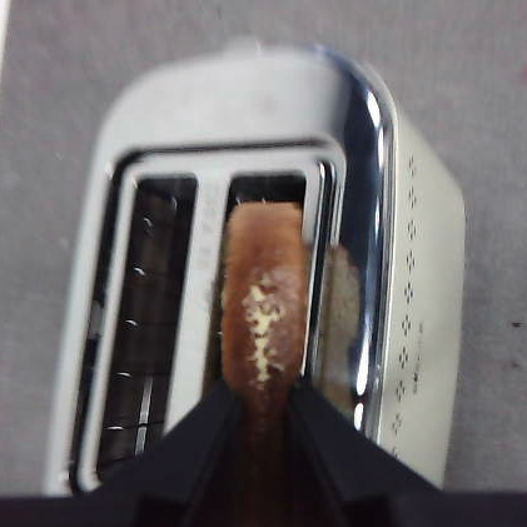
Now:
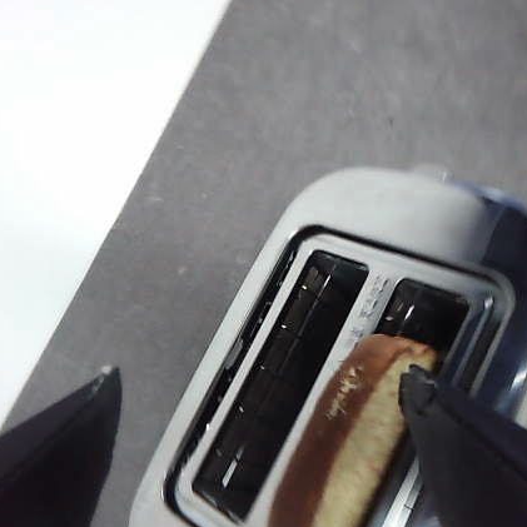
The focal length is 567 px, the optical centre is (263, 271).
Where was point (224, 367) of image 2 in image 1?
[88, 337]
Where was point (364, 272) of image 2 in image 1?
[194, 182]
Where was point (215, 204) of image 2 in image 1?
[74, 163]
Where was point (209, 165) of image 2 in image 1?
[54, 123]
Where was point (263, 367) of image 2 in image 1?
[134, 321]
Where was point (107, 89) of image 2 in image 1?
out of view
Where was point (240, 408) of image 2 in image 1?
[124, 373]
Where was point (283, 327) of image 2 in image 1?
[140, 271]
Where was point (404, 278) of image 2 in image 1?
[234, 175]
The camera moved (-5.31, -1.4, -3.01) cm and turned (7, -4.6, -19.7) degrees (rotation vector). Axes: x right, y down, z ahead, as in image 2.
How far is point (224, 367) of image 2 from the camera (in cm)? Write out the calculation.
Same point in image 1: (88, 337)
Lens distortion: small
Corrected for the turn = (88, 337) rotated by (-7, 4.6, 19.7) degrees = (110, 350)
Shift in x = 110 - 224 = -114 px
Pixels from centre = 110 - 263 = -153 px
Depth = (focal length * move right - pixels from centre * move ahead) / shift = (567 * (-5.31) - (-153) * (-3.01)) / (-114) = (-3010.77 - 460.53) / (-114) = -3471.3 / (-114) = 30.5 cm
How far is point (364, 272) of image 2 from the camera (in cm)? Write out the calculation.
Same point in image 1: (194, 182)
Lens distortion: small
Corrected for the turn = (194, 182) rotated by (-7, 4.6, 19.7) degrees = (261, 241)
Shift in x = 261 - 364 = -103 px
Pixels from centre = 261 - 263 = -2 px
Depth = (focal length * move right - pixels from centre * move ahead) / shift = (567 * (-5.31) - (-2) * (-3.01)) / (-103) = (-3010.77 - 6.02) / (-103) = -3016.79 / (-103) = 29.3 cm
